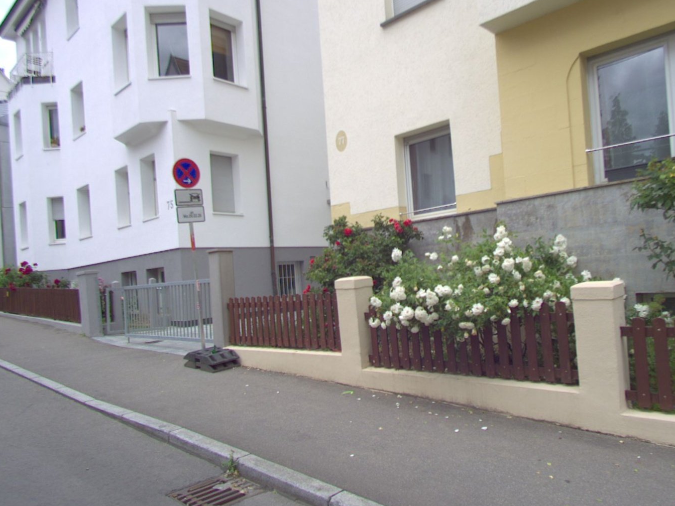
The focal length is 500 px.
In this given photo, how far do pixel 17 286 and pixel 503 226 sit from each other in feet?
50.5

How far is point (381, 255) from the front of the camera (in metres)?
7.68

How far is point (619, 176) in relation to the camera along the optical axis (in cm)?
533

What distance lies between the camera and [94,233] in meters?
15.7

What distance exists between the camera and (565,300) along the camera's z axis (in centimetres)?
400

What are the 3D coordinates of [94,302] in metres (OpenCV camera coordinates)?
(-5.26, 1.05, 11.22)

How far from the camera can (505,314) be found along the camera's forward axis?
4224mm

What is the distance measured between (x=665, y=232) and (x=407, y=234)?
3603 mm

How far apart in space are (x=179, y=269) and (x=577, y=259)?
9.34 metres

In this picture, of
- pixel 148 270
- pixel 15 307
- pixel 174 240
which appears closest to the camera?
pixel 174 240

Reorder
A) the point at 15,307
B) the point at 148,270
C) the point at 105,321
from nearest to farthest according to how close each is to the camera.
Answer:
1. the point at 105,321
2. the point at 148,270
3. the point at 15,307

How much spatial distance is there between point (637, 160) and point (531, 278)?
2.25 meters

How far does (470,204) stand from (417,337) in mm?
2112

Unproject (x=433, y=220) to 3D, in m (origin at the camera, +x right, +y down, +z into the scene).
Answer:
(1.48, -0.48, 7.66)

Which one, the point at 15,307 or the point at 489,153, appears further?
the point at 15,307

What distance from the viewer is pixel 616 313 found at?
11.8ft

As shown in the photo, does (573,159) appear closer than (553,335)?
No

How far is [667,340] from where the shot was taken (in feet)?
11.2

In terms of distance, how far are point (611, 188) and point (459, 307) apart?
2.56 m

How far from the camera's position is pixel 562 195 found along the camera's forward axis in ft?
18.9

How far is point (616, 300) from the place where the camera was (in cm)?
358

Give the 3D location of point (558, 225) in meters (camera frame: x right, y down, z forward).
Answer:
(2.64, -0.32, 5.82)
